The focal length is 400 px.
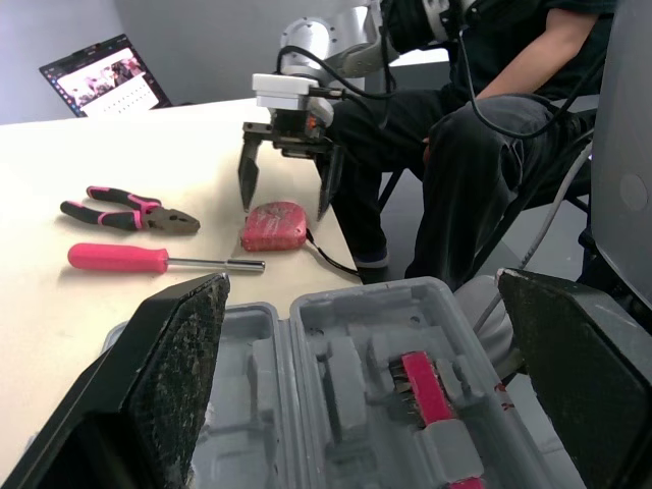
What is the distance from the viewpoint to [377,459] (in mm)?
215

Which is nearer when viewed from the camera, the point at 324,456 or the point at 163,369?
the point at 163,369

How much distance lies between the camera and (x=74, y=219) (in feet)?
1.338

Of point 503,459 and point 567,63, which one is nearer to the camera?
point 503,459

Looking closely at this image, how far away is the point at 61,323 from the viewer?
0.999ft

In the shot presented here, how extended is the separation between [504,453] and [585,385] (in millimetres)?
173

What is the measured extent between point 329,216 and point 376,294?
0.123 m

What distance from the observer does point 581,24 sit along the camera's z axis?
815mm

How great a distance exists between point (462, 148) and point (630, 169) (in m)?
0.502

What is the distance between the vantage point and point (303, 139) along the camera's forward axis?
14.59 inches

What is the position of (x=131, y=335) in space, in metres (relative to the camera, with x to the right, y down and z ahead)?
(-0.033, 0.015, 0.067)

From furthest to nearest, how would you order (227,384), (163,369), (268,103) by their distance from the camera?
(268,103) > (227,384) > (163,369)

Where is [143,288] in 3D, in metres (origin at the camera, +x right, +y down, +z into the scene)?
(-0.153, 0.037, 0.330)

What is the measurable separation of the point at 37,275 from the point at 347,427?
0.302m

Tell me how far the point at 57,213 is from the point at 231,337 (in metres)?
0.274

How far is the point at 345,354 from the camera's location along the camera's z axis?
0.255 metres

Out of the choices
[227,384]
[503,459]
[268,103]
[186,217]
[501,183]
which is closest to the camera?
[503,459]

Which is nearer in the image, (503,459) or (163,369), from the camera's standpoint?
(163,369)

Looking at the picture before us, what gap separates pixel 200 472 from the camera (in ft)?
0.701

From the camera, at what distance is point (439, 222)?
795 millimetres

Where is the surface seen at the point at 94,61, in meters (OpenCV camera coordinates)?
(-0.532, -0.413, 0.905)

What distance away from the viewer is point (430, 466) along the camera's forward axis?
20.8 centimetres

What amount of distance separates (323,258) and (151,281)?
14.6 cm
